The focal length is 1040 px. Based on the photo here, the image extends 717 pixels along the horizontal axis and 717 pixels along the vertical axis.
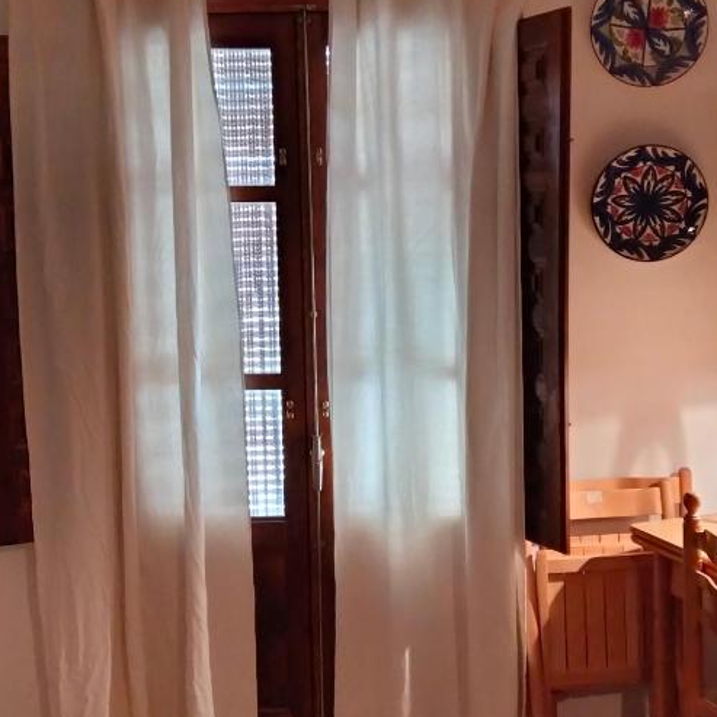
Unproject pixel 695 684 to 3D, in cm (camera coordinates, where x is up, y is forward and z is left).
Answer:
(-72, 233, -75)

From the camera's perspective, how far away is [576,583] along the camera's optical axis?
104 inches

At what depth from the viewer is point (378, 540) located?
106 inches

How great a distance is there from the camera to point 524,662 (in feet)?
9.02

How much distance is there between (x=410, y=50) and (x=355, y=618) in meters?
1.45

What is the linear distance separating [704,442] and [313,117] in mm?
1384

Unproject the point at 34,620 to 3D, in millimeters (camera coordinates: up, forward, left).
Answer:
(-697, 2791, 864)

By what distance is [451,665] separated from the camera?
277cm

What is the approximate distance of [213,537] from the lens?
8.69 feet

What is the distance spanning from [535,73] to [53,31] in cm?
115

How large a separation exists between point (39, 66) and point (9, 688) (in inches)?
64.1

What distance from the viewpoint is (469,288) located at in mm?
2592

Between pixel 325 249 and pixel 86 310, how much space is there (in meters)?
0.62

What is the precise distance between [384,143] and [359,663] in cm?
135

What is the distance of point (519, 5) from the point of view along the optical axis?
251 cm

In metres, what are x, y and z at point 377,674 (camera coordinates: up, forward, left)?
(-0.83, 2.76, -0.05)

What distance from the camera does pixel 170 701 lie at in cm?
273

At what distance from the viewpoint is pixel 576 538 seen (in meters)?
2.85
